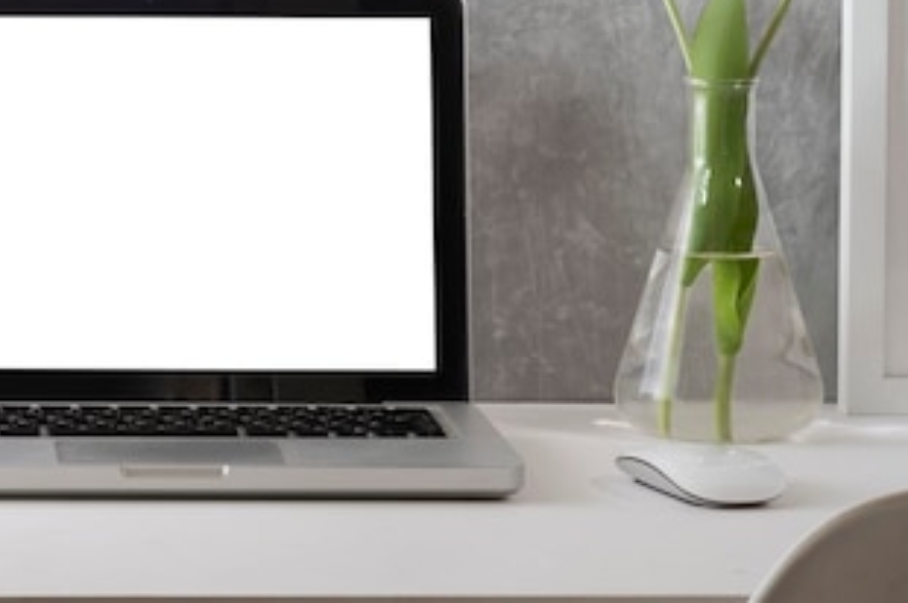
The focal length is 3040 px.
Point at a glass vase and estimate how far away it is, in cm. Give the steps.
Pixel: (719, 300)
Edges: (719, 440), (722, 83)
Apparent span = √((722 - 719)² + (440 - 83)²) = 357 px
Physical span ≈ 18.3 cm
Depth = focal length · physical span / apparent span = 3040 · 18.3 / 357 = 155.8 cm
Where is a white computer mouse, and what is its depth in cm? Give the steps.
Pixel: (704, 472)
Edges: (619, 461), (786, 484)
Apparent span = √((786 - 619)² + (484 - 461)²) = 169 px
Physical span ≈ 7.8 cm
Depth = focal length · physical span / apparent span = 3040 · 7.8 / 169 = 140.3 cm
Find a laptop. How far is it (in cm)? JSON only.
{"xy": [150, 241], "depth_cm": 157.7}
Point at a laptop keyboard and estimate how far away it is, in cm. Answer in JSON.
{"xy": [156, 420], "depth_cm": 151.7}
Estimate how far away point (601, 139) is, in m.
1.679
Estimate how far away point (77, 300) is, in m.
1.574
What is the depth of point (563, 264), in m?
1.680
